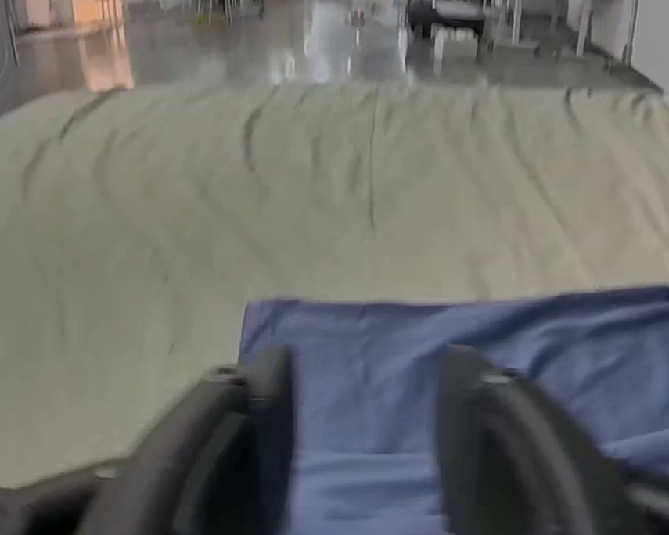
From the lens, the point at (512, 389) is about 8.6cm away.
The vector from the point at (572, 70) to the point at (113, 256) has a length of 346.2cm.
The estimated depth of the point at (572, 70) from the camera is 282.9cm.
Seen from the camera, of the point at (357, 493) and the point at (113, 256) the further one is the point at (113, 256).
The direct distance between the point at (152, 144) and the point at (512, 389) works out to 70.6cm.
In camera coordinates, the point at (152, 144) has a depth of 67.0cm.
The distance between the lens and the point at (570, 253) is 42.9cm.
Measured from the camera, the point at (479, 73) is 274.8cm away.
